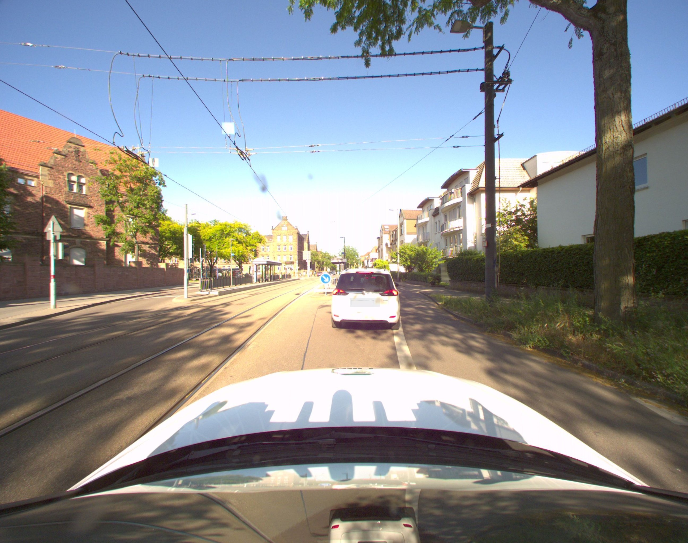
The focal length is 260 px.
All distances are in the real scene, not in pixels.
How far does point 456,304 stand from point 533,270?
369 cm

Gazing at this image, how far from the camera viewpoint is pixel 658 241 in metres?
6.52

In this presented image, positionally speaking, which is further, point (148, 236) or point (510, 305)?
point (148, 236)

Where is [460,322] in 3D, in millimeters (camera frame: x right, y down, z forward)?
(3371, 1567, 7781)

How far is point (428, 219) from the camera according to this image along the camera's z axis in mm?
35224

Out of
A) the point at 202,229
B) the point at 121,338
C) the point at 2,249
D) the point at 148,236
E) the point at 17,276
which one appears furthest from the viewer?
the point at 202,229

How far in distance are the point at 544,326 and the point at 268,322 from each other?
283 inches

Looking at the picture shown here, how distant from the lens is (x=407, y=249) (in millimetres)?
31207

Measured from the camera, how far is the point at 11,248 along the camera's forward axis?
16120 millimetres

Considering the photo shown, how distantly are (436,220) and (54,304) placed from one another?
3474 centimetres

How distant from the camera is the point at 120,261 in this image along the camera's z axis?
34614 mm

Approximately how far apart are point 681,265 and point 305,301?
1252 centimetres

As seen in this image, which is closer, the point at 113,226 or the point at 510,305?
the point at 510,305

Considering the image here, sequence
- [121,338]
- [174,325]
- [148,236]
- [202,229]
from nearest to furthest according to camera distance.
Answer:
[121,338] → [174,325] → [148,236] → [202,229]

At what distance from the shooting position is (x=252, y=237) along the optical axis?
193 ft

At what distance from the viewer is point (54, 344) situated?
19.5ft

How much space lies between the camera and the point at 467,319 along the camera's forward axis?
8050 millimetres

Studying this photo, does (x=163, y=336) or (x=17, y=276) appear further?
(x=17, y=276)

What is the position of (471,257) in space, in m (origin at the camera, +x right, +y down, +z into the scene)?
(7.58, -0.77, 15.90)

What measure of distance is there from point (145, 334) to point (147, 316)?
3.93m

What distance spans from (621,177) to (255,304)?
503 inches

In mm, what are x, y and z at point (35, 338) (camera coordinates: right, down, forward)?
(-8000, 1726, 6568)

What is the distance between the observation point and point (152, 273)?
2750cm
